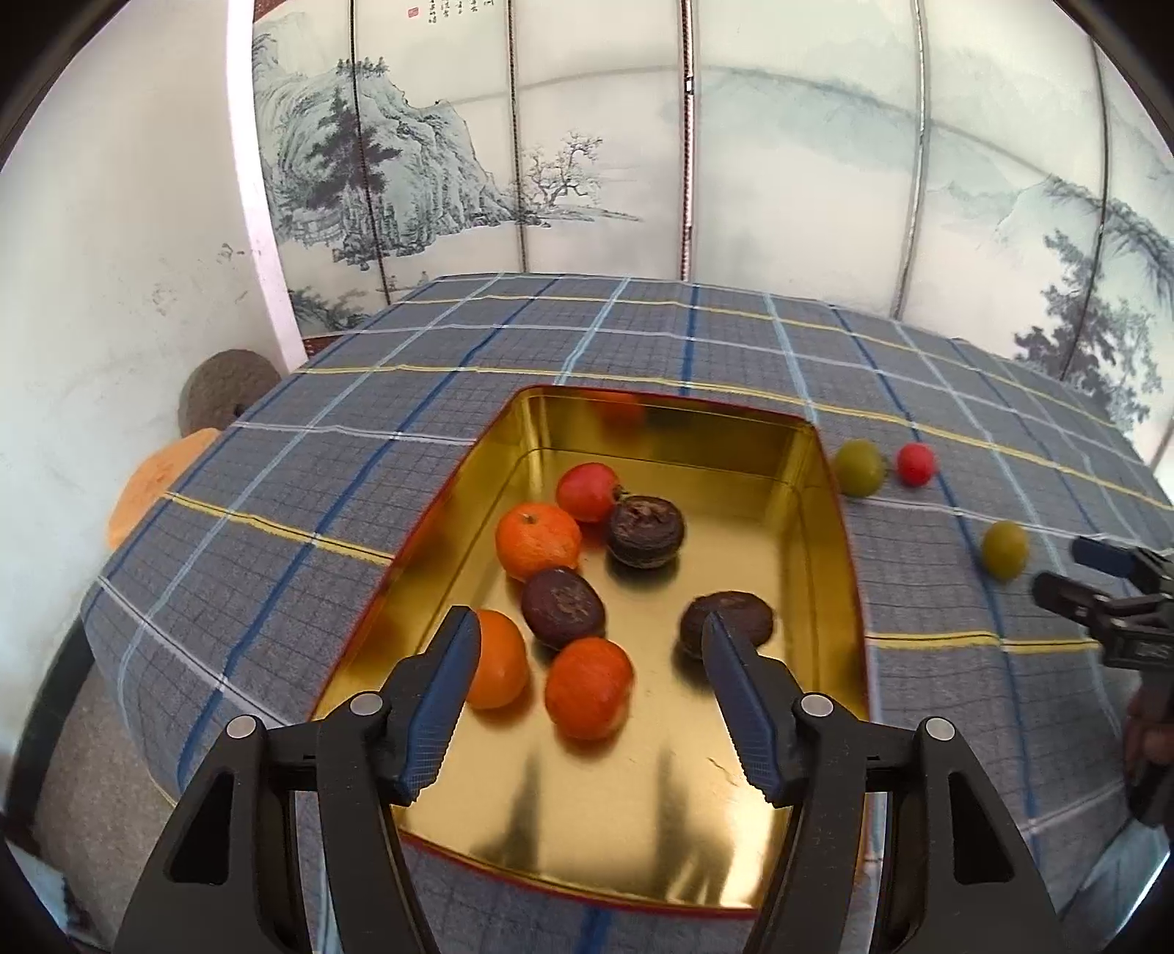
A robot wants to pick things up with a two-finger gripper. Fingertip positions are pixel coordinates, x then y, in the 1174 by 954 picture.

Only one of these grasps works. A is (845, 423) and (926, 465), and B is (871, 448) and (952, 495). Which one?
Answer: B

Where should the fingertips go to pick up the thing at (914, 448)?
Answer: [[879, 476], [941, 470]]

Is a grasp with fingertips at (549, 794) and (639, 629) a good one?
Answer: Yes

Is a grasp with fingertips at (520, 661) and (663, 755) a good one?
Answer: Yes

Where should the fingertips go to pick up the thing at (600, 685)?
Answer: [[535, 676], [650, 730]]

